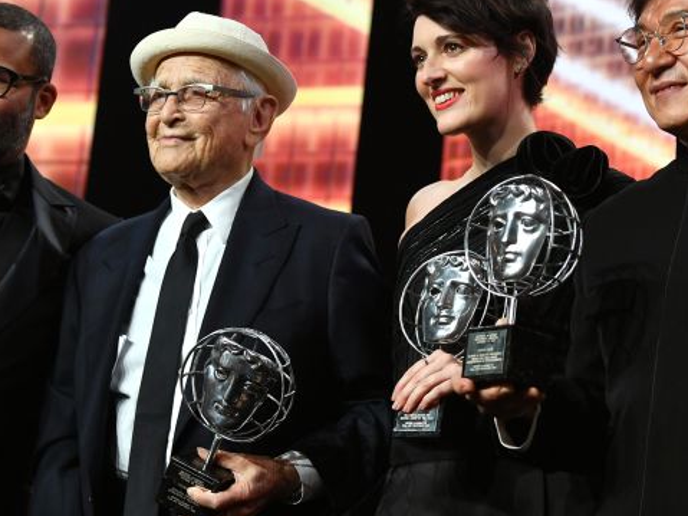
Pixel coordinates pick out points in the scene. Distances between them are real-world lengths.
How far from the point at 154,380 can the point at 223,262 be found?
34 centimetres

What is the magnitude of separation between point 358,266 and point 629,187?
2.54ft

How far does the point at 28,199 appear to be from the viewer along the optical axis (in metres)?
3.98

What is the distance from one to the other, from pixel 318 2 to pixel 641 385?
394 centimetres

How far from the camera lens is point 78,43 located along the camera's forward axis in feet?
21.8

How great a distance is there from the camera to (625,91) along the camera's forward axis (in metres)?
5.38

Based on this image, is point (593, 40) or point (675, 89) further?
point (593, 40)

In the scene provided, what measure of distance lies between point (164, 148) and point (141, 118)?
3012 millimetres

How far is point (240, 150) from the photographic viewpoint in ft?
11.9

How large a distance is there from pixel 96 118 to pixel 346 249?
3328mm

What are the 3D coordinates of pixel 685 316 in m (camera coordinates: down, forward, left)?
(0.11, 2.68, -0.65)

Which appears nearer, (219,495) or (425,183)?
(219,495)

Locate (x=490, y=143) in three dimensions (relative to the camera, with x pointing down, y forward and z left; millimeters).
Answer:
(-280, 3423, -357)

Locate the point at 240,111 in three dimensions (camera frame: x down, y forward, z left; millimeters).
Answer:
(-378, 3646, 266)

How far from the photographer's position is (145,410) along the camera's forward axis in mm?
3265

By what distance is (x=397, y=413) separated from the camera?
3.10 m

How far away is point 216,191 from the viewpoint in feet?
11.9

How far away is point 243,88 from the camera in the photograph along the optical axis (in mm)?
3666

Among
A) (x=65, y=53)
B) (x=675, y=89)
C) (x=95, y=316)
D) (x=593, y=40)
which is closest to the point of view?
(x=675, y=89)

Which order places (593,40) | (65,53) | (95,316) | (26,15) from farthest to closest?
(65,53) > (593,40) > (26,15) > (95,316)

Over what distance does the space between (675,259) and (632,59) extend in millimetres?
509

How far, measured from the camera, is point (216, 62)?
3.67m

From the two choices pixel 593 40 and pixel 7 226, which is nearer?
pixel 7 226
